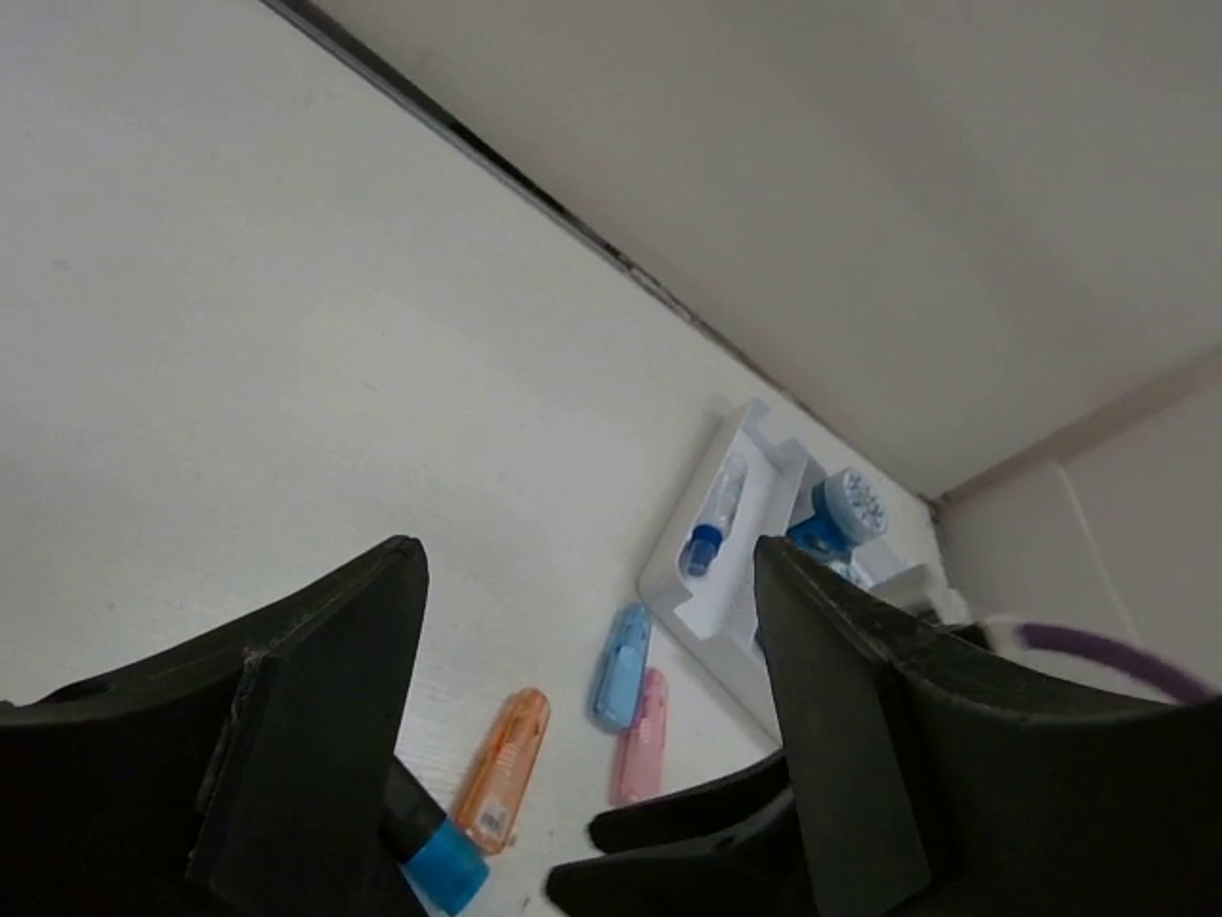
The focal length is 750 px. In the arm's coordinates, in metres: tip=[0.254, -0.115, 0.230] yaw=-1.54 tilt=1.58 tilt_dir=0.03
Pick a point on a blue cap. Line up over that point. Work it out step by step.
Blue cap: pixel (447, 868)
Where the gripper would land: (211, 797)
Error right in the image ≈ 0.097 m
Error up in the image ≈ -0.014 m
Image right, in the arm's axes = (cos(yaw), sin(yaw)) = (cos(-1.54), sin(-1.54)) = (0.031, -1.000)
Image up, in the arm's axes = (-sin(yaw), cos(yaw)) = (1.000, 0.031)
Move = error right · image right + error up · image up = 0.097 · (0.031, -1.000) + (-0.014) · (1.000, 0.031) = (-0.011, -0.097) m
New position = tip + move = (0.254, -0.115) + (-0.011, -0.097) = (0.243, -0.212) m
Length of the move = √((-0.011)² + (-0.097)²) = 0.098 m
Lined up before the move (within 0.02 m)? 0.098 ≥ 0.02, so no
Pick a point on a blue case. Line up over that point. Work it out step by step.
Blue case: pixel (617, 692)
Where the gripper would land: (211, 797)
Error right in the image ≈ 0.193 m
Error up in the image ≈ 0.090 m
Image right, in the arm's axes = (cos(yaw), sin(yaw)) = (cos(-1.54), sin(-1.54)) = (0.031, -1.000)
Image up, in the arm's axes = (-sin(yaw), cos(yaw)) = (1.000, 0.031)
Move = error right · image right + error up · image up = 0.193 · (0.031, -1.000) + 0.090 · (1.000, 0.031) = (0.096, -0.190) m
New position = tip + move = (0.254, -0.115) + (0.096, -0.190) = (0.350, -0.305) m
Length of the move = √(0.096² + (-0.190)²) = 0.213 m
Lined up before the move (within 0.02 m)? 0.213 ≥ 0.02, so no
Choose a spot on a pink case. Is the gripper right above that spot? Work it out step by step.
Pink case: pixel (642, 746)
Where the gripper would land: (211, 797)
Error right in the image ≈ 0.213 m
Error up in the image ≈ 0.064 m
Image right, in the arm's axes = (cos(yaw), sin(yaw)) = (cos(-1.54), sin(-1.54)) = (0.031, -1.000)
Image up, in the arm's axes = (-sin(yaw), cos(yaw)) = (1.000, 0.031)
Move = error right · image right + error up · image up = 0.213 · (0.031, -1.000) + 0.064 · (1.000, 0.031) = (0.071, -0.211) m
New position = tip + move = (0.254, -0.115) + (0.071, -0.211) = (0.325, -0.326) m
Length of the move = √(0.071² + (-0.211)²) = 0.223 m
Lined up (within 0.02 m)? 0.223 ≥ 0.02, so no
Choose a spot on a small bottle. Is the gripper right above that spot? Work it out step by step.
Small bottle: pixel (711, 533)
Where the gripper would land: (211, 797)
Error right in the image ≈ 0.268 m
Error up in the image ≈ 0.225 m
Image right, in the arm's axes = (cos(yaw), sin(yaw)) = (cos(-1.54), sin(-1.54)) = (0.031, -1.000)
Image up, in the arm's axes = (-sin(yaw), cos(yaw)) = (1.000, 0.031)
Move = error right · image right + error up · image up = 0.268 · (0.031, -1.000) + 0.225 · (1.000, 0.031) = (0.233, -0.261) m
New position = tip + move = (0.254, -0.115) + (0.233, -0.261) = (0.487, -0.376) m
Length of the move = √(0.233² + (-0.261)²) = 0.350 m
Lined up (within 0.02 m)? 0.350 ≥ 0.02, so no
